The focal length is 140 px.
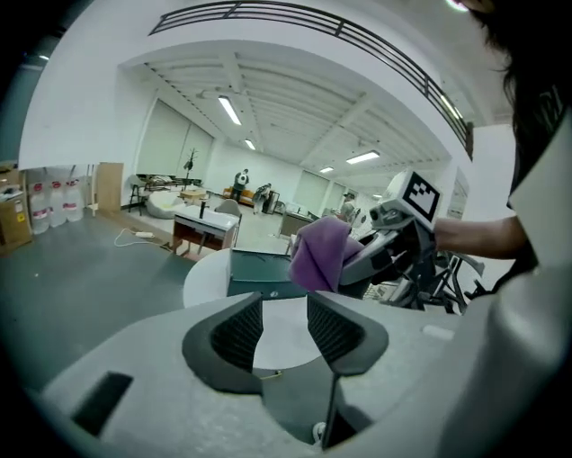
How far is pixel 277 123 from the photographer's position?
309.8 cm

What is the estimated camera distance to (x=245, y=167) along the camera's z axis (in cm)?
489.0

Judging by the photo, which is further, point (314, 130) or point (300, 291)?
point (314, 130)

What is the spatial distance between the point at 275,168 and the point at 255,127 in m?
1.689

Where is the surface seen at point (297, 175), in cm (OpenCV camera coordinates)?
(43.0, -207.1, 498.0)

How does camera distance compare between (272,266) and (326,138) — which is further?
(326,138)

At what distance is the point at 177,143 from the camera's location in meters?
3.139

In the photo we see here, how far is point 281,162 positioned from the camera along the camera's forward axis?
4.855 meters

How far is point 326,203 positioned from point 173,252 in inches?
198.79

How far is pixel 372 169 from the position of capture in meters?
3.777

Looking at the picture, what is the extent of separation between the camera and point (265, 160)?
483.1 centimetres

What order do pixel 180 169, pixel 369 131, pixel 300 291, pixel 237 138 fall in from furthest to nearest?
pixel 237 138 > pixel 180 169 > pixel 369 131 > pixel 300 291

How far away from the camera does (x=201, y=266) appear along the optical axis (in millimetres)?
390

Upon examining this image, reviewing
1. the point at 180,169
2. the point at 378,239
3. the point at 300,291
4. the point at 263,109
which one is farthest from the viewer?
the point at 180,169

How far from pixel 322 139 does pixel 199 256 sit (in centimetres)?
371.0

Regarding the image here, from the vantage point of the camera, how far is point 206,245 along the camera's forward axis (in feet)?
4.702

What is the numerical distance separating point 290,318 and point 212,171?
603.8cm

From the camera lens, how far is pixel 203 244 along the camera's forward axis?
55.26 inches

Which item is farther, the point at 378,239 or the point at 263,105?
the point at 263,105

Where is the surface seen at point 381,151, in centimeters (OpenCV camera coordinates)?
(220.1, -177.2, 248.4)

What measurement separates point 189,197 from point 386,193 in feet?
14.433

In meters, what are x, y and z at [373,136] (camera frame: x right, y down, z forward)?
(1.796, -1.892, 2.167)

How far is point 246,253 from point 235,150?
559.8cm
